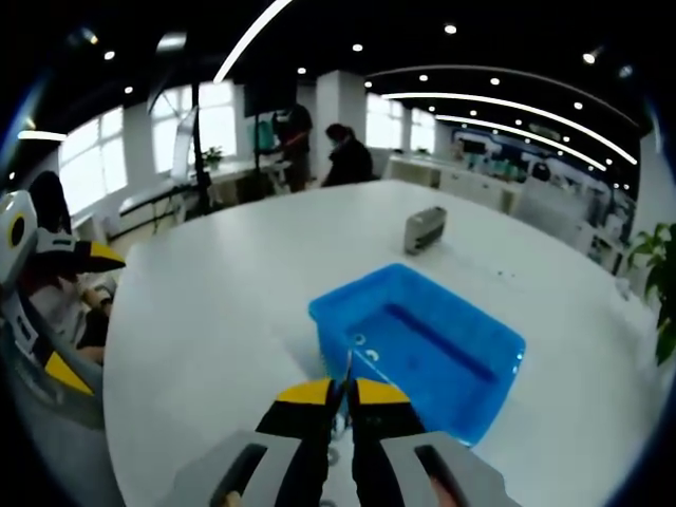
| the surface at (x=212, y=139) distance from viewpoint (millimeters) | 3031 |
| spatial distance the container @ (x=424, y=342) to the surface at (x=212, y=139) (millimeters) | 4387 |
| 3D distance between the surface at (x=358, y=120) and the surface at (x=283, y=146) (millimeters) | 1991 |
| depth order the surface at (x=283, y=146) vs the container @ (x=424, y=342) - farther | surface at (x=283, y=146) |
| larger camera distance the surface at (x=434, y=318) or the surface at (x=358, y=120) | surface at (x=358, y=120) |
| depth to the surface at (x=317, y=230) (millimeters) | 463 |
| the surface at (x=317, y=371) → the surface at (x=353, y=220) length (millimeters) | 394 |
